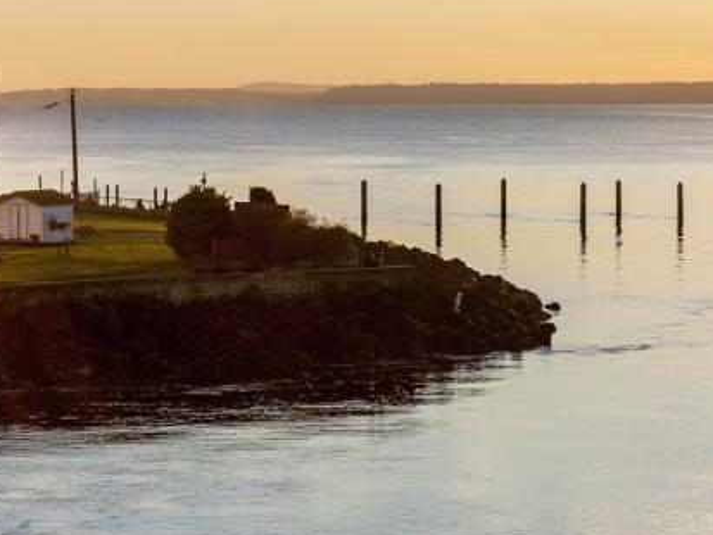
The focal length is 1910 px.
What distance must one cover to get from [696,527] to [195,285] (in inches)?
1067

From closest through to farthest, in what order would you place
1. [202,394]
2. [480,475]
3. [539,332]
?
[480,475]
[202,394]
[539,332]

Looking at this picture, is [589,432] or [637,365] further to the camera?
[637,365]

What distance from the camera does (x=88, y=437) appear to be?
5018cm

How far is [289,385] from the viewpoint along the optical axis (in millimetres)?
59508

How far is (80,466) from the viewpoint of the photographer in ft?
152

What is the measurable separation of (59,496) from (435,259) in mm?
35648

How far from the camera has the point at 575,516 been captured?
41371 mm

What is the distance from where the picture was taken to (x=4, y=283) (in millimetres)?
61003

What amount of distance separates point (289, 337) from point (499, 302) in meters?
11.2

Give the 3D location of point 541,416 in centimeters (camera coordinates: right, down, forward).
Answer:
(526, 426, 5433)

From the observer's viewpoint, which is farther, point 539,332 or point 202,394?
point 539,332

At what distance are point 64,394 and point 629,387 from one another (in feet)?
56.7

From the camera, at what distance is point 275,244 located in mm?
73704

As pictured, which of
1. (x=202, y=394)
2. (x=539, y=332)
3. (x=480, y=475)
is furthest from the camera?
(x=539, y=332)

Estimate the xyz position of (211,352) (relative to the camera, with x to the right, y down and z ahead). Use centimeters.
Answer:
(-464, 274, 6187)

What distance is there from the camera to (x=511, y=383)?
6070 cm

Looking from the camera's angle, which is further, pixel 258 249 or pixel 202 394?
pixel 258 249

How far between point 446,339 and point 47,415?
18.7 m

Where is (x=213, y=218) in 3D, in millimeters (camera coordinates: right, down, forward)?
(-5463, -1890, 73514)

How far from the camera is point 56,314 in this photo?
60.2 metres

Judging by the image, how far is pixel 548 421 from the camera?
53.4 m

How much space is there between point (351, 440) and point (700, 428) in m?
9.63
